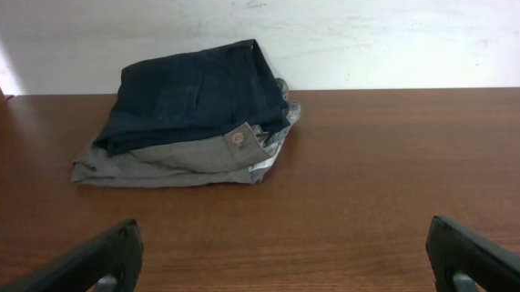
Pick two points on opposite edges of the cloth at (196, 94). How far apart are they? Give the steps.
True size ≈ 24.2 cm
Edges: (114, 106), (277, 84)
Apparent size = √((277 − 114)² + (106 − 84)²) = 164 px
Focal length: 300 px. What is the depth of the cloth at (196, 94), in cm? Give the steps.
Depth = focal length × true size / apparent size = 300 × 24.2 / 164 = 44.3 cm
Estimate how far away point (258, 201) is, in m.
0.347
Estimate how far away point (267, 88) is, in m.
0.471
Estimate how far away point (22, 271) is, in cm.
27.0
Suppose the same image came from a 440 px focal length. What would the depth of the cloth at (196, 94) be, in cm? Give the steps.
Depth = focal length × true size / apparent size = 440 × 24.2 / 164 = 64.9 cm
